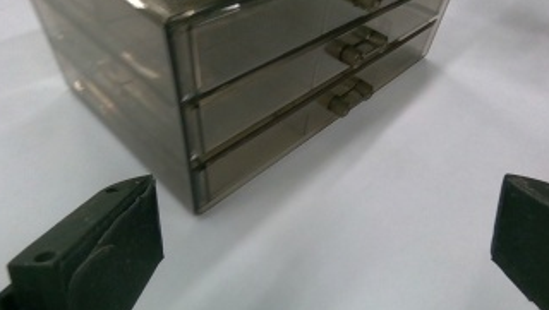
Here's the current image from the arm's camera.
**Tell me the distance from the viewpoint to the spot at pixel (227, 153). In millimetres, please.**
approximately 170mm

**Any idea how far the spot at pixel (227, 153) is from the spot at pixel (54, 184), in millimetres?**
approximately 94mm

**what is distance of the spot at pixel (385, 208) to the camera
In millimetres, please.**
approximately 200mm

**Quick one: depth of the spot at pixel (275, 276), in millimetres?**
approximately 169mm

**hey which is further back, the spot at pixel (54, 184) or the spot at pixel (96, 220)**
the spot at pixel (54, 184)

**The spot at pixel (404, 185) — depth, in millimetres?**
approximately 212mm

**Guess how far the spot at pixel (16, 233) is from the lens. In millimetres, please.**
approximately 172mm

